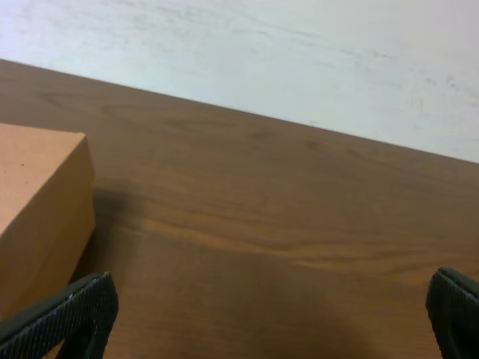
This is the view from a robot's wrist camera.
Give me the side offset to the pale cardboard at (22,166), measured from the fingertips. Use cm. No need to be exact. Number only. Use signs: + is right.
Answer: -15
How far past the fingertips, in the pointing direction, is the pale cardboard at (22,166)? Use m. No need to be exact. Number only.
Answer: 0.11
